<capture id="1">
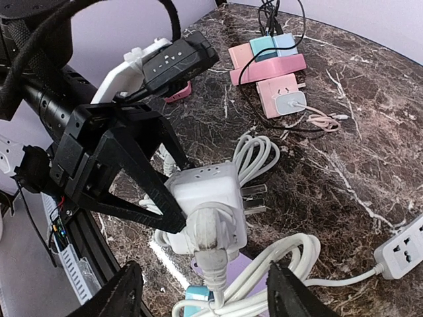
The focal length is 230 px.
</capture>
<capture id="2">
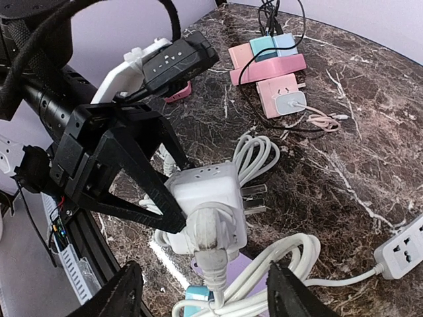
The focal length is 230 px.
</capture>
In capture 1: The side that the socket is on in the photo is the right.
